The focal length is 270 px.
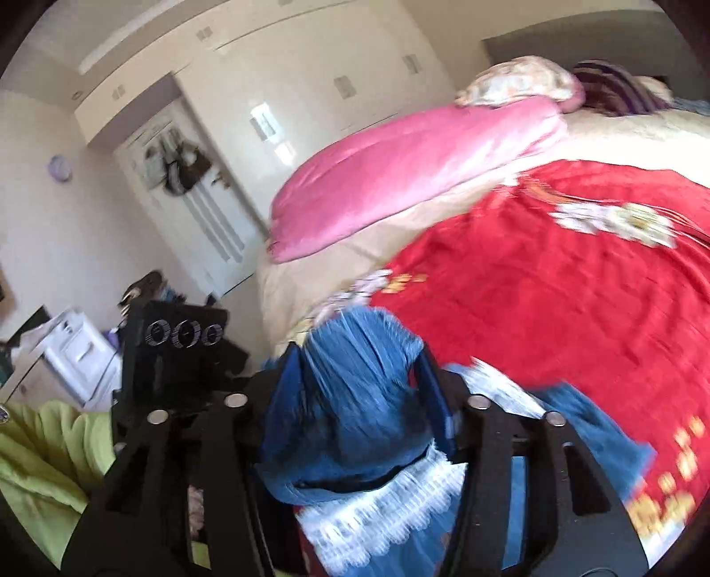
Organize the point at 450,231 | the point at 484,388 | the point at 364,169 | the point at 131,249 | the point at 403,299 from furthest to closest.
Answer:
the point at 131,249, the point at 364,169, the point at 450,231, the point at 403,299, the point at 484,388

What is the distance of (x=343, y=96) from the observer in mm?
1981

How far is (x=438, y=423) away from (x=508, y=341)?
0.20 metres

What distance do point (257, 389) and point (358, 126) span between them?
8.176ft

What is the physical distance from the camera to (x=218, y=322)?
20.2 cm

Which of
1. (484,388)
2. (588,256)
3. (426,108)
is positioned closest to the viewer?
(484,388)

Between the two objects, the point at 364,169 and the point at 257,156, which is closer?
the point at 364,169

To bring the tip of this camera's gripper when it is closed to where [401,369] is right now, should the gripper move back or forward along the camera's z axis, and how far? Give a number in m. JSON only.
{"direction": "back", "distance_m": 0.024}

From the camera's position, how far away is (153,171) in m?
2.03

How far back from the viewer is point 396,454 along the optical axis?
9.2cm

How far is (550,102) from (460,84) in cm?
203.8

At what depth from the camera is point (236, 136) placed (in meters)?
1.85

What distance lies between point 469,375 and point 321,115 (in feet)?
7.82

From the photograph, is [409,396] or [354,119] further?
[354,119]

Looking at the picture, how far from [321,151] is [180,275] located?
2.38m

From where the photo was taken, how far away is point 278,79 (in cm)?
176.5

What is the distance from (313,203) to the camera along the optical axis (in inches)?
29.57

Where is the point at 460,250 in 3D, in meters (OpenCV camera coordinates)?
(0.153, -0.046, 0.371)

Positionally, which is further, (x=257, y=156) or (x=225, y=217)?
(x=225, y=217)

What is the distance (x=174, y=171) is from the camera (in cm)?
211.9

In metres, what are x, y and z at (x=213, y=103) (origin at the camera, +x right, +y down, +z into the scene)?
(-1.158, -1.480, 1.666)

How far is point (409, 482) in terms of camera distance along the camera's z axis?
15.9 cm

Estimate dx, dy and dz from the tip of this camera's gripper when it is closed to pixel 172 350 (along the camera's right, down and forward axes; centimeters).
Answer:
(-13.2, 1.2, 3.1)

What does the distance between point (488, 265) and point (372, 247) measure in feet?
0.98

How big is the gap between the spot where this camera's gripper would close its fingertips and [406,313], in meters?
0.22

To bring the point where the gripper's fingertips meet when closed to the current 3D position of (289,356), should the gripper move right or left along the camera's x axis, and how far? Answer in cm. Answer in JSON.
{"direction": "left", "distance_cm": 2.6}

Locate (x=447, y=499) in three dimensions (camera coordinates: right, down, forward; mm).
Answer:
(65, 150, 136)
